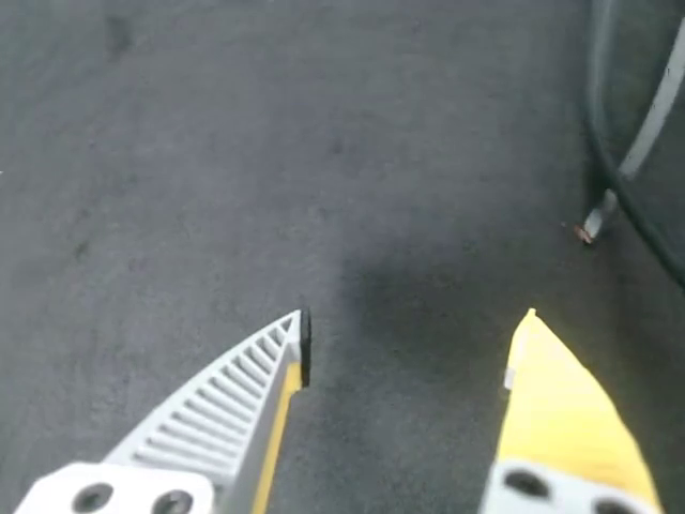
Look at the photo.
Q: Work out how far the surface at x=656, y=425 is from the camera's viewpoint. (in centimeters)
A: 14.1 cm.
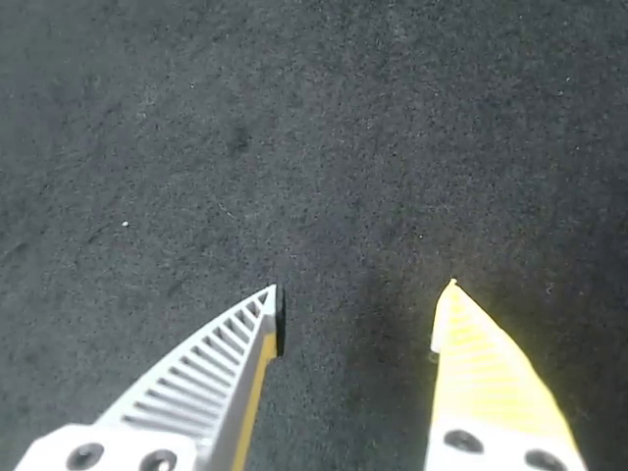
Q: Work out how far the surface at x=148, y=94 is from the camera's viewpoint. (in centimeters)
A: 18.9 cm.
